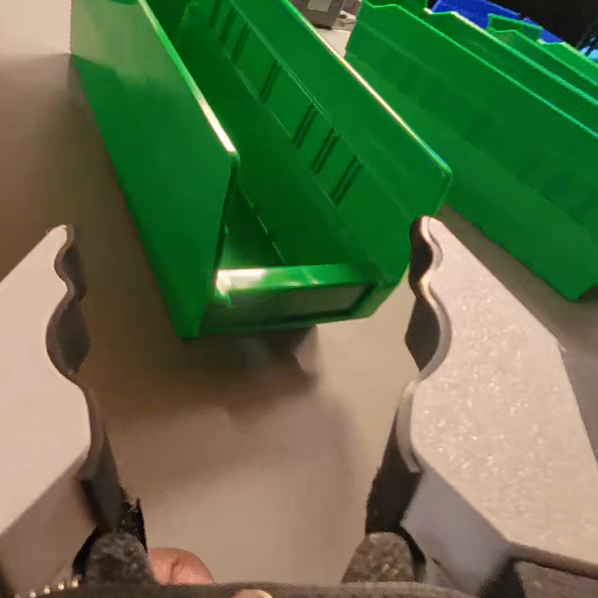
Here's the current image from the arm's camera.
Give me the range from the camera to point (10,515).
6.2 cm
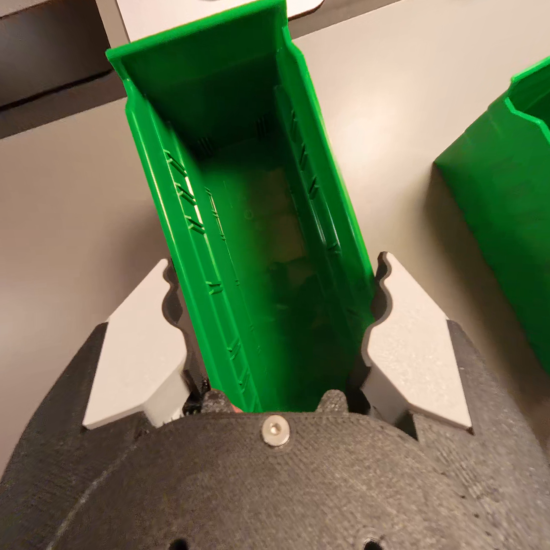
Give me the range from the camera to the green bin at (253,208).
22.1 cm
